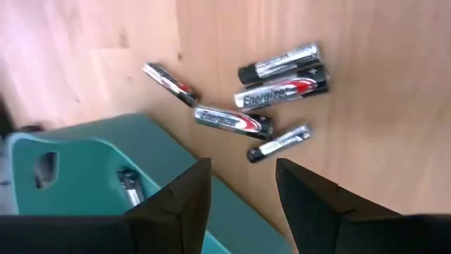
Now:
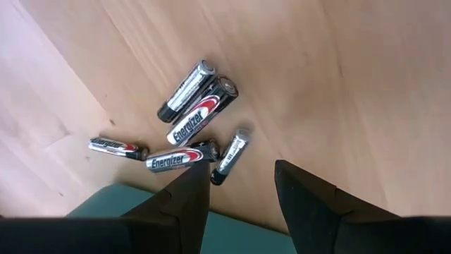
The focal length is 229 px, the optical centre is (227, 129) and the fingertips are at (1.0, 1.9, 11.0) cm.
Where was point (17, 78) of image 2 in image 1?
out of view
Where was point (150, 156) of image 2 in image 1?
[202, 106]
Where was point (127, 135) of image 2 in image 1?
[186, 75]
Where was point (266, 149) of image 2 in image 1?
[316, 152]
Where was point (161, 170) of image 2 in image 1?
[205, 124]
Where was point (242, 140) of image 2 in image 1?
[305, 133]
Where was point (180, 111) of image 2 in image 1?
[264, 79]
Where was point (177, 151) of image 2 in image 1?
[235, 114]
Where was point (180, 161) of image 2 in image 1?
[232, 125]
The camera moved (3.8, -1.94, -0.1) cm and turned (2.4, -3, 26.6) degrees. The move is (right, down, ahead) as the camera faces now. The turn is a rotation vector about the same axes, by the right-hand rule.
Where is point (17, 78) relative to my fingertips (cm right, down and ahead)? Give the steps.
In image 1: out of view, so can't triangulate
Depth by eye ≈ 15.8 cm
Right of the camera ≈ -14.7 cm
Down from the camera ≈ -3.5 cm
Offset = (right, down, depth) - fingertips = (-14.7, -3.5, 15.8) - (1.0, 1.9, 11.0) = (-15.7, -5.4, 4.8) cm
Between the fingers? no
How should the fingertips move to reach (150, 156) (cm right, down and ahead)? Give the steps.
In image 1: (202, 106)
Lens distortion: small
Without the rotation = (202, 106) rotated by (-2.4, 3, -26.6) degrees = (208, 126)
Disparity in x = 208 - 150 = 58 px
Pixels from centre = 208 - 227 = -19 px
Depth = (focal length × move right - pixels from centre × move ahead) / disparity = (229 × 3.8 - (-19) × (-0.1)) / 58 = (870.2 - 1.9) / 58 = 868.3 / 58 = 15.0 cm
Right of the camera = (x - centre x) × depth / focal length = (150 - 227) × 15.0 / 229 = -5.0 cm
Down from the camera = (y - centre y) × depth / focal length = (156 - 129) × 15.0 / 229 = 1.8 cm
Offset = (right, down, depth) - fingertips = (-5.0, 1.8, 15.0) - (1.0, 1.9, 11.0) = (-6.0, -0.1, 4.0) cm
Between the fingers? no
